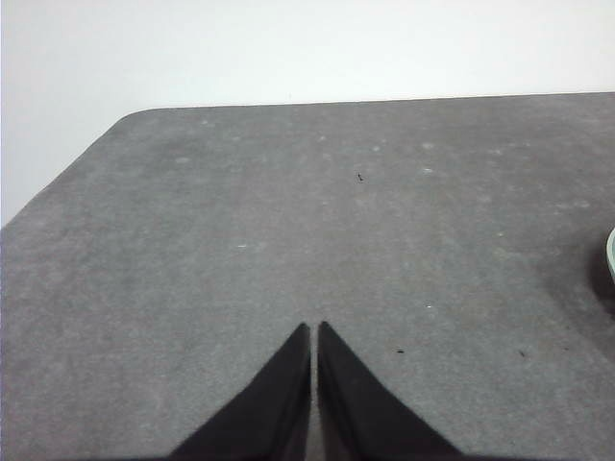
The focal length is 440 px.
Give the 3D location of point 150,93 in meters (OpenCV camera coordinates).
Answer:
(-0.255, -0.214, 0.680)

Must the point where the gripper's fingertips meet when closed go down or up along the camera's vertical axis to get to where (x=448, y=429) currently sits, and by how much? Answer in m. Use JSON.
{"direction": "down", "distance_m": 0.072}

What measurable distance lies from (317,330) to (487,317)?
0.372ft

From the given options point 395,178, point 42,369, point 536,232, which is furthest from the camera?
point 395,178

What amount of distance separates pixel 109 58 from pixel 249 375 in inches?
23.03

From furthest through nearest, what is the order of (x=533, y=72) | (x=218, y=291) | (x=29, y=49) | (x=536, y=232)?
(x=533, y=72) → (x=29, y=49) → (x=536, y=232) → (x=218, y=291)

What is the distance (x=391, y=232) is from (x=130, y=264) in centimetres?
21.9

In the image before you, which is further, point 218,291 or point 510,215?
point 510,215

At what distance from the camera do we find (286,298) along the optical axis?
12.31 inches

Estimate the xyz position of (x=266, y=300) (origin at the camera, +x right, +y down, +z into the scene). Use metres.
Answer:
(-0.034, 0.050, 0.312)

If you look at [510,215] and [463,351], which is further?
[510,215]

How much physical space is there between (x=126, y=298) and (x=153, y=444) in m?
0.125

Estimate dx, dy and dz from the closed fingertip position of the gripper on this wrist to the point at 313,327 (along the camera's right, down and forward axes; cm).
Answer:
(-0.2, 3.4, 16.6)

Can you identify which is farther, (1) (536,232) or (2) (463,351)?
(1) (536,232)

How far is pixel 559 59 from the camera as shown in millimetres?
680

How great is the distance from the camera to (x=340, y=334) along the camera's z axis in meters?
0.282

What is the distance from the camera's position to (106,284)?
332 mm

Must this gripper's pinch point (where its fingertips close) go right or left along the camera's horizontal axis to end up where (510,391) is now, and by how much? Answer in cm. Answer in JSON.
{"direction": "right", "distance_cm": 10.8}

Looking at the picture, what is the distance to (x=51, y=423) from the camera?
234mm

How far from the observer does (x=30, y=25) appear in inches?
24.39

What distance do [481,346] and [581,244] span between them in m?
0.156

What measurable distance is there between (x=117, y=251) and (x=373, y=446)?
348 mm

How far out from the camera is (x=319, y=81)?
2.234 feet

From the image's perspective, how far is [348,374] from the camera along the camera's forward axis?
0.300 feet

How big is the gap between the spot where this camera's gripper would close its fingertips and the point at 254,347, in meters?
0.163

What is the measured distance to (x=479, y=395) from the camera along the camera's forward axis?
0.792 ft

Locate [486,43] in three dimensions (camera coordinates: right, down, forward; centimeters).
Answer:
(26.0, -28.4, 66.3)
